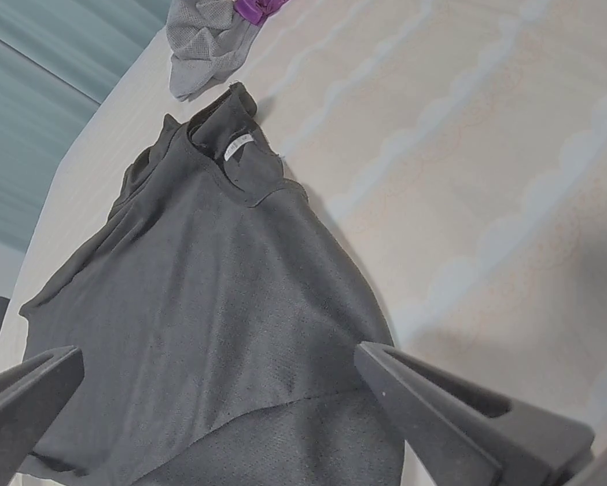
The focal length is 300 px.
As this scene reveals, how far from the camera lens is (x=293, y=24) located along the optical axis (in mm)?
298

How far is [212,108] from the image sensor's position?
0.813ft

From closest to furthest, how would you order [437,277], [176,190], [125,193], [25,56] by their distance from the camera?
1. [437,277]
2. [176,190]
3. [125,193]
4. [25,56]

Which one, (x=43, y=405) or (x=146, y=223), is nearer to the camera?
(x=43, y=405)

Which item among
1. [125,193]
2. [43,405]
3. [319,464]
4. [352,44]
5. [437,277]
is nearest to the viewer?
[43,405]

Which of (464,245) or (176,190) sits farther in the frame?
(176,190)

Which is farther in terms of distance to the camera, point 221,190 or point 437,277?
point 221,190

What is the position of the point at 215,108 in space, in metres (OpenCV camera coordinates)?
(-0.076, -0.123, 0.248)

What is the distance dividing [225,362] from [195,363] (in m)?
0.030

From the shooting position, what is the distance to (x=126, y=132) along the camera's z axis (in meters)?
0.534

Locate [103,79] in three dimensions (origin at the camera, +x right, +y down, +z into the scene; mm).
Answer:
(-1018, -868, 1190)

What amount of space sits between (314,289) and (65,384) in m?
0.124

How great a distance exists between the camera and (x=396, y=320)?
0.141m

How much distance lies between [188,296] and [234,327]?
0.058m

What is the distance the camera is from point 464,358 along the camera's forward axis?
4.70 inches

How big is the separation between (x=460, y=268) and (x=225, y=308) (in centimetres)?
13.6

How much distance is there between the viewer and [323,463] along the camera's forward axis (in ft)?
0.380

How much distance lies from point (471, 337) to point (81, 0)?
1727mm

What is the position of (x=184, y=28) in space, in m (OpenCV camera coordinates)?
(-0.144, -0.288, 0.317)

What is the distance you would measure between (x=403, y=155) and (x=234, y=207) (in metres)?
0.128

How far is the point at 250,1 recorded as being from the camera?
1.037 feet

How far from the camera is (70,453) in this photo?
0.208 m

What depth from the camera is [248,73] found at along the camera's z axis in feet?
1.018
